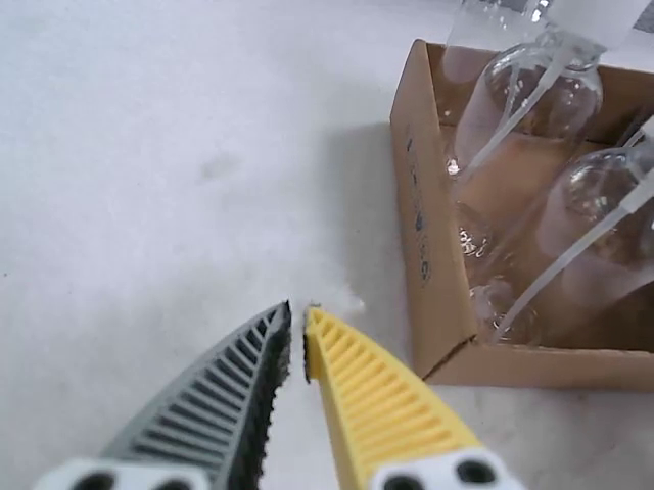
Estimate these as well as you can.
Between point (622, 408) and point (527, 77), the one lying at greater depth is point (622, 408).
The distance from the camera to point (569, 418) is 18.8 cm.
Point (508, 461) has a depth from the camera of 17.5 cm.
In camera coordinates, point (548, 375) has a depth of 17.6 cm.
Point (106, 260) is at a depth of 20.4 cm.
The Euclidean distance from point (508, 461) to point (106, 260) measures 18.4 cm.
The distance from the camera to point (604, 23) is 13.4 cm.
